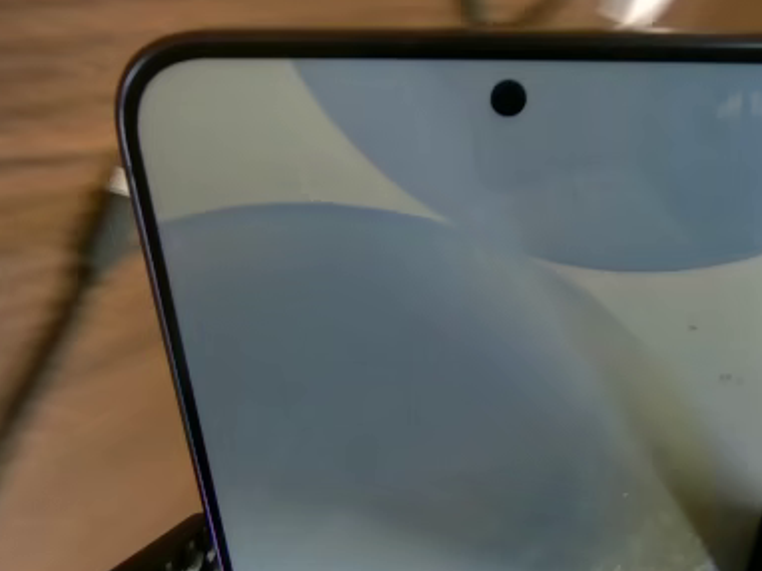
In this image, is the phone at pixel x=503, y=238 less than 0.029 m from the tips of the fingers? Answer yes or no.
no
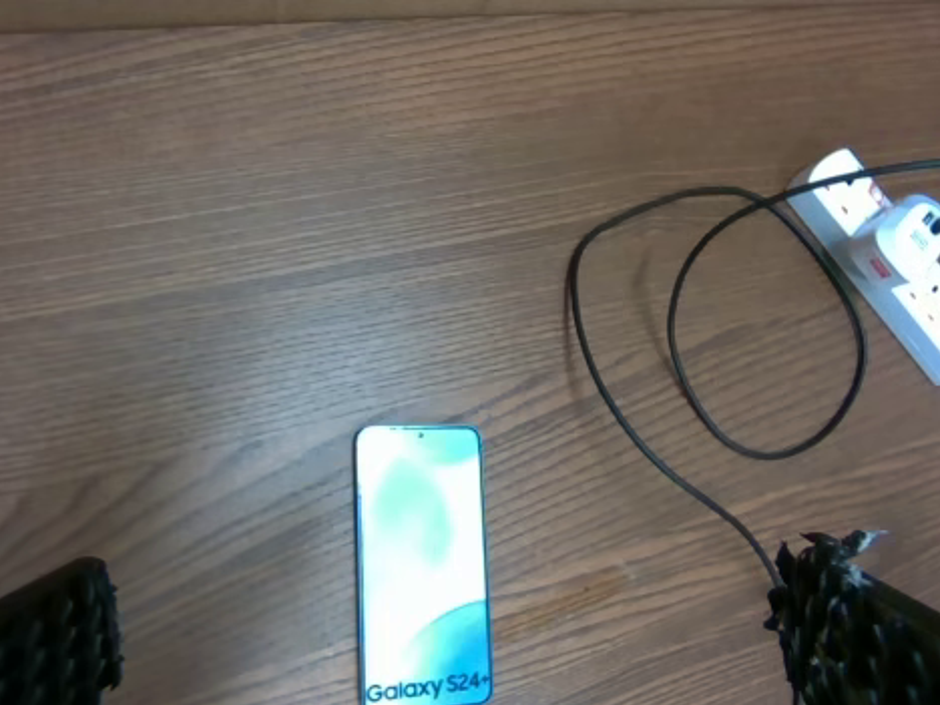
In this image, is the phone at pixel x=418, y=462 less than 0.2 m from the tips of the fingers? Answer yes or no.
no
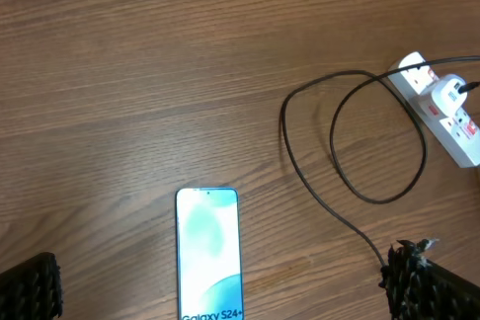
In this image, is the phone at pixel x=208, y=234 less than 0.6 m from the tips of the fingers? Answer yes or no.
yes
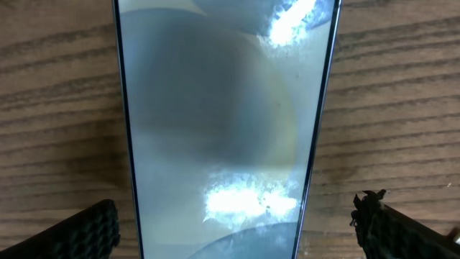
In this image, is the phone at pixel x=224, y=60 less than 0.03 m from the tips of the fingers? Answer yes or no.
no
